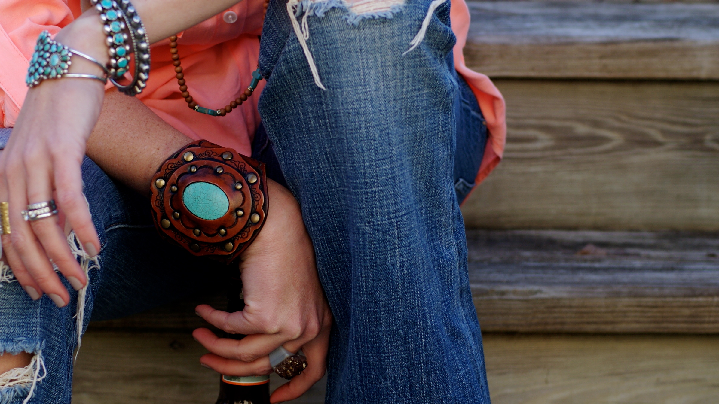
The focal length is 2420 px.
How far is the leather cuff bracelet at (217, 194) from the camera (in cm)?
177.5
